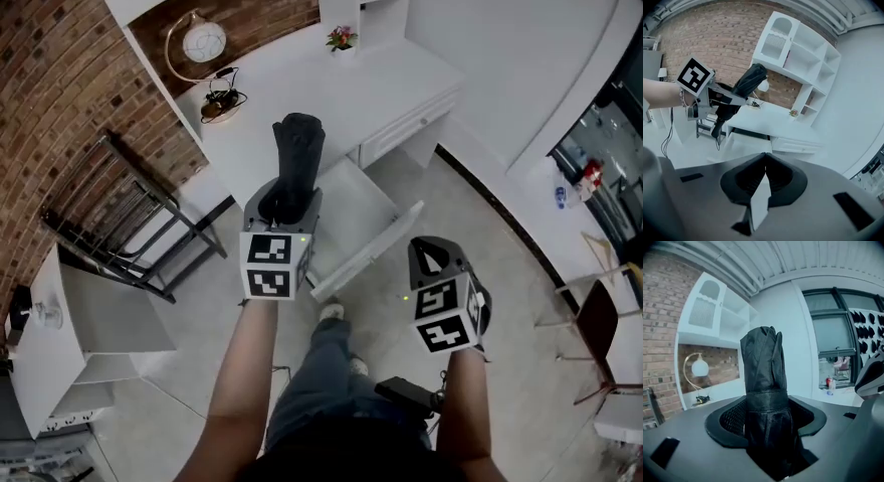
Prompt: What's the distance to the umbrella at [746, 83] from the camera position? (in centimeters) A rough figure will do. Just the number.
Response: 20

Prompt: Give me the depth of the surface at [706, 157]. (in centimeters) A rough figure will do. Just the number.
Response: 77

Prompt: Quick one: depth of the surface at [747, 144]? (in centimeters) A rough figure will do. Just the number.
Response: 52

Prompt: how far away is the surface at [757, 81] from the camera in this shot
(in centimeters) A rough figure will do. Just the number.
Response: 21

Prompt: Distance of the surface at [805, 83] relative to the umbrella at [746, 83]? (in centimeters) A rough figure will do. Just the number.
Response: 83

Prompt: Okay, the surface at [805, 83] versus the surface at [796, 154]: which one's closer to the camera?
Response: surface at [805, 83]

